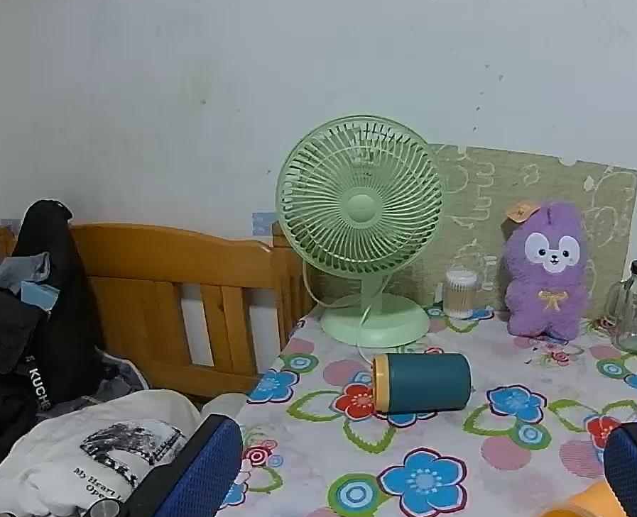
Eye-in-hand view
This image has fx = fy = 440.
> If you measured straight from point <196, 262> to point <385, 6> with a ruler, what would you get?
0.57 m
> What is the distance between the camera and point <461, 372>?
0.46 m
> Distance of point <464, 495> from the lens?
0.34 m
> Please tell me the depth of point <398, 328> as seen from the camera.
0.64 m
